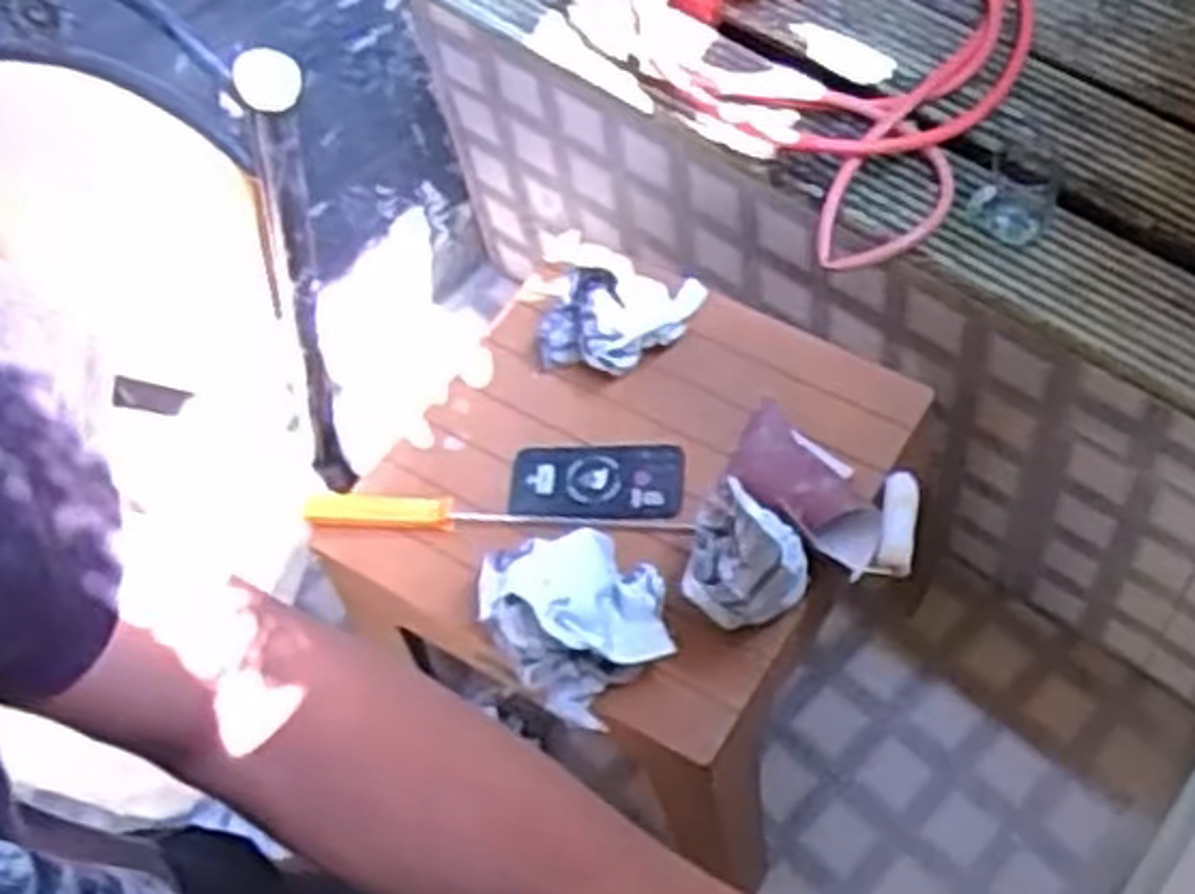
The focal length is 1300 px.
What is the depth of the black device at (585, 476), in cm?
126.2
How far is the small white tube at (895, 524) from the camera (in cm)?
123.4
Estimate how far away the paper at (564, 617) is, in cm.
113.7
